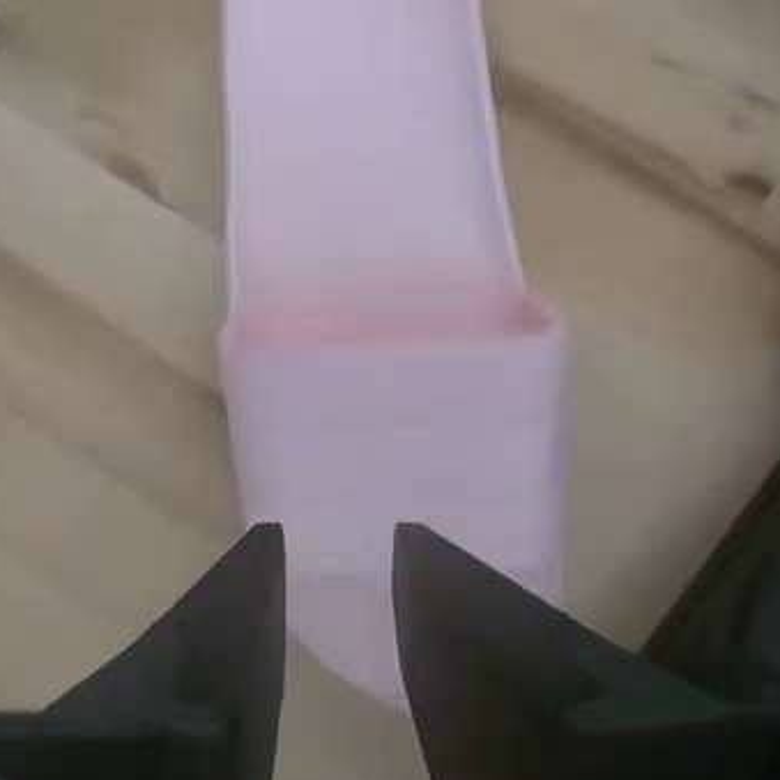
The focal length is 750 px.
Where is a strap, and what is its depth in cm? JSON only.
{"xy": [392, 341], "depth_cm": 19.3}
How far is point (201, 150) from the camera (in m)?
0.248
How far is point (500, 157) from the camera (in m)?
0.217
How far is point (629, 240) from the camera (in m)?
0.239
